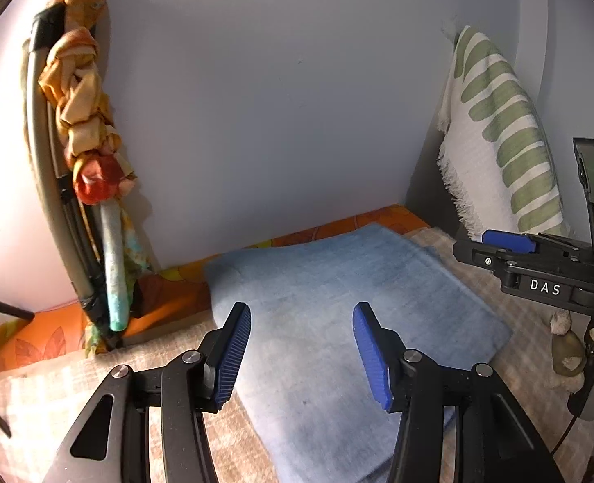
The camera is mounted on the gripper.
The spot at pixel 114,193 or the spot at pixel 147,131, which one's closer? Answer: The spot at pixel 114,193
does the spot at pixel 489,68 sit further than 20 centimeters away from the lens Answer: Yes
Looking at this photo, what's the depth of the spot at pixel 266,313? Round it. Answer: Around 21 centimeters
Need depth of the spot at pixel 205,231 from the camera. Round it. Answer: Around 28 centimeters
Checking: how far is the spot at pixel 147,131 from the spot at pixel 98,298? Round it. Answer: Around 15 centimeters
Need depth of the spot at pixel 98,298 from the camera. Round it. Answer: Around 15 centimeters
Report the depth value at the spot at pixel 366,48. Round it. Answer: Around 23 centimeters
